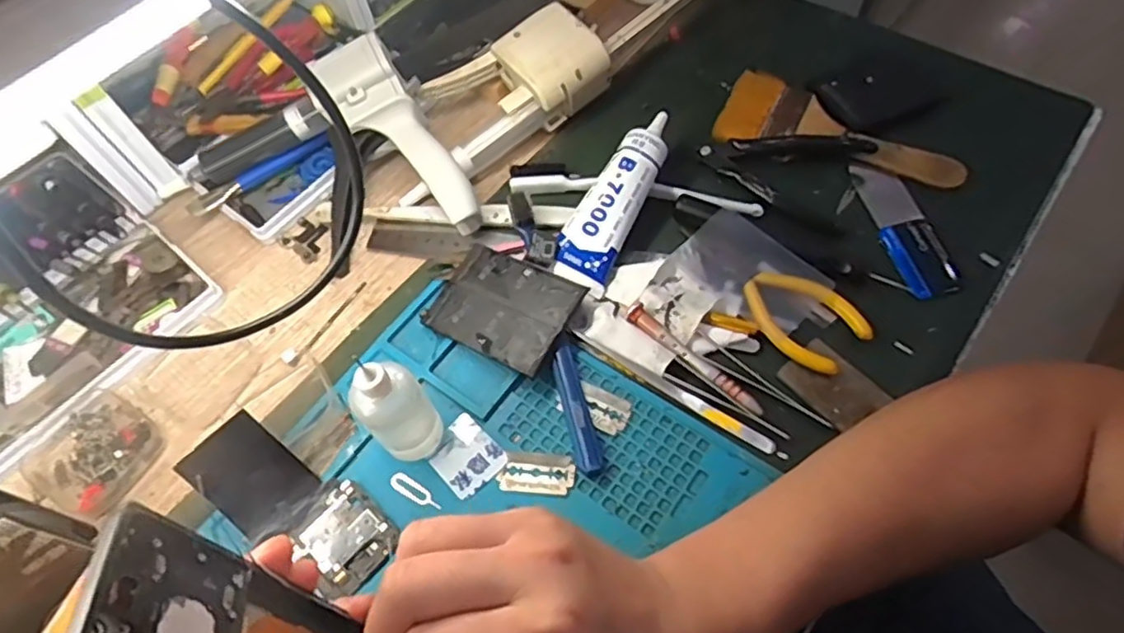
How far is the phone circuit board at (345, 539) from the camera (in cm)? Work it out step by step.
Edge pixels: (316, 594), (393, 522)
Actual span across the view ≈ 5.6 cm
Span in pixels = sqrt((393 - 316)^2 + (594 - 522)^2) = 105 px
Focal length ≈ 650 px
Distance from the camera = focal length * actual span / span in pixels = 650 * 5.6 / 105 = 34.7 cm
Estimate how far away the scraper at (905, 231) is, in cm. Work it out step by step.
Edge pixels: (863, 165), (942, 295)
Actual span across the view ≈ 9.9 cm
Span in pixels = sqrt((942 - 863)^2 + (295 - 165)^2) = 152 px
Distance from the camera = focal length * actual span / span in pixels = 650 * 9.9 / 152 = 42.3 cm
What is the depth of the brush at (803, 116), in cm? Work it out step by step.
Edge pixels: (717, 115), (968, 171)
Actual span across the view ≈ 18.0 cm
Span in pixels = sqrt((968 - 717)^2 + (171 - 115)^2) = 257 px
Distance from the camera = focal length * actual span / span in pixels = 650 * 18.0 / 257 = 45.5 cm
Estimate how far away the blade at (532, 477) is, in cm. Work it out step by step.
Edge pixels: (497, 476), (575, 482)
Actual span across the view ≈ 4.3 cm
Span in pixels = sqrt((575 - 497)^2 + (482 - 476)^2) = 78 px
Distance from the camera = focal length * actual span / span in pixels = 650 * 4.3 / 78 = 35.8 cm
